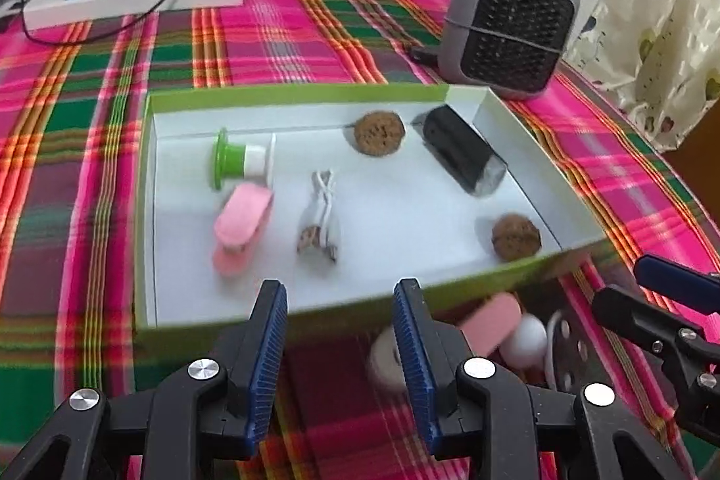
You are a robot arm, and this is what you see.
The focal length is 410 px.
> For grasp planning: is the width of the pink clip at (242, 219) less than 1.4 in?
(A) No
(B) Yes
B
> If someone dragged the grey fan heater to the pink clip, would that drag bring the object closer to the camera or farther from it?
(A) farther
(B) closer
B
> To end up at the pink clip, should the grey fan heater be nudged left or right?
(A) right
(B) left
B
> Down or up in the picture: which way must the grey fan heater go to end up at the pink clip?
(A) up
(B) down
B
